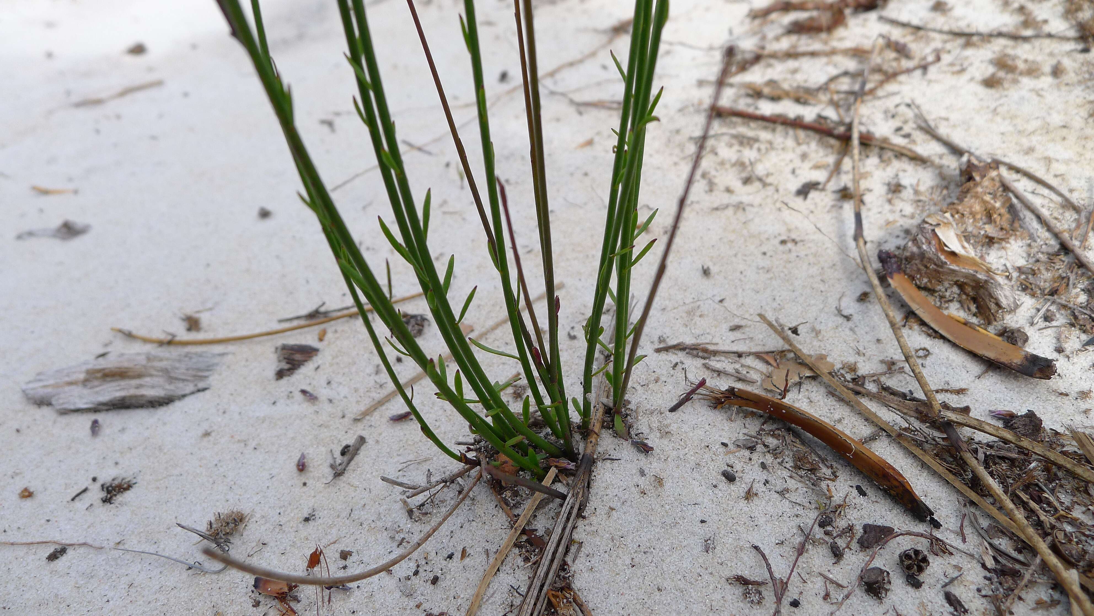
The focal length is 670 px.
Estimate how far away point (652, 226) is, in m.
0.250
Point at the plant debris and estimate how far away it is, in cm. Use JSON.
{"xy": [828, 440], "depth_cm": 16.6}
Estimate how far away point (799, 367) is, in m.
0.188
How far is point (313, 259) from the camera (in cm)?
26.3
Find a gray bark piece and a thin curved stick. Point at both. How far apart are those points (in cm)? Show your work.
Gray bark piece: pixel (124, 380), depth: about 21.8 cm
Thin curved stick: pixel (257, 333), depth: about 23.6 cm
Offset in the image plane: about 3.8 cm
Depth offset = 23.6 - 21.8 = 1.8 cm
Distance = sqrt(offset in the image plane^2 + depth offset^2) = sqrt(3.8^2 + 1.8^2) = 4.2 cm
